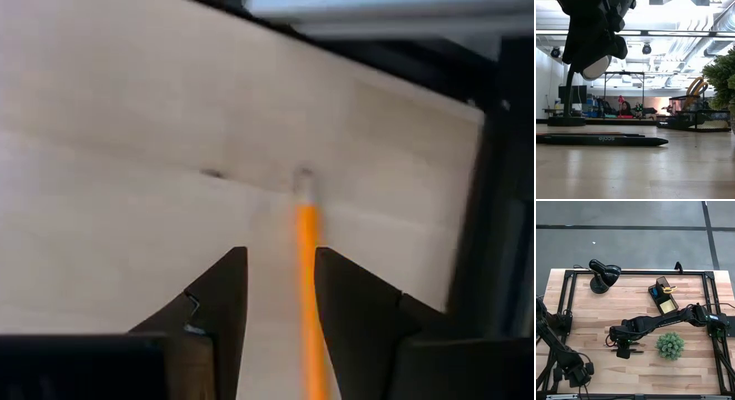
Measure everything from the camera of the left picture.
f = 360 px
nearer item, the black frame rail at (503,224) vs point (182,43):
point (182,43)
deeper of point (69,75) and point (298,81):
point (298,81)
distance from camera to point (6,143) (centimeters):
9.8
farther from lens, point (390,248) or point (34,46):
point (390,248)
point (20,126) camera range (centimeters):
9.9
